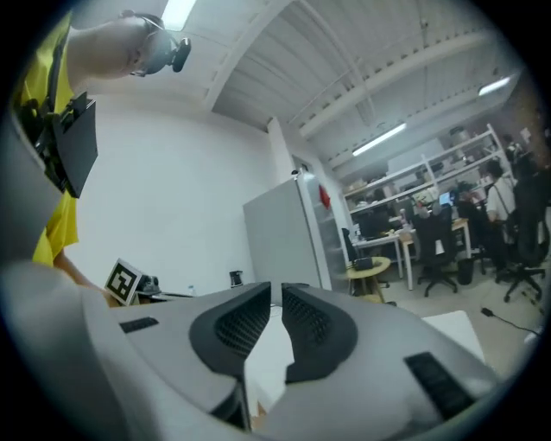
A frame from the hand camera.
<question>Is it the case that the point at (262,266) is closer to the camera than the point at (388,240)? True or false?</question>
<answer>true</answer>
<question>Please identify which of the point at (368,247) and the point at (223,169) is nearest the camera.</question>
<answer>the point at (223,169)</answer>
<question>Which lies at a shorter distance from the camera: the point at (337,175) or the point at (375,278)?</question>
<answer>the point at (375,278)</answer>
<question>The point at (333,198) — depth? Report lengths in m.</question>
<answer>about 2.53 m</answer>
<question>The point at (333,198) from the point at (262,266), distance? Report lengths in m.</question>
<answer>about 2.23 m</answer>
